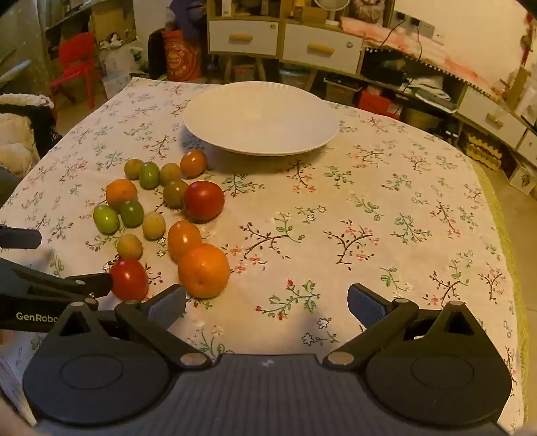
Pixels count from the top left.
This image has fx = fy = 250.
farther from lens, the white plate or the larger red tomato at 204,197 = The white plate
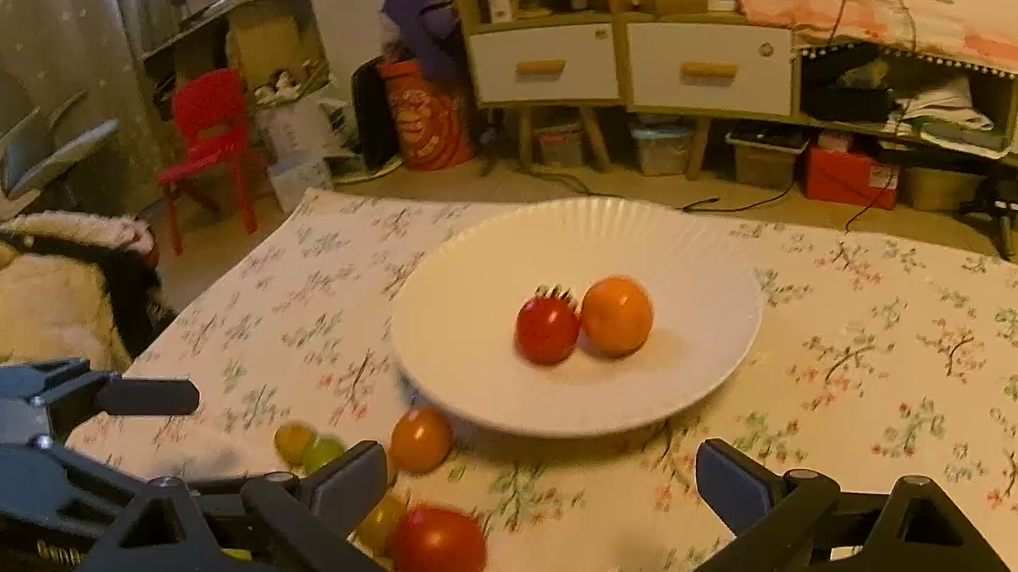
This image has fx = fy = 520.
farther from lens, the larger red tomato at 438,548 or the white plate = The white plate
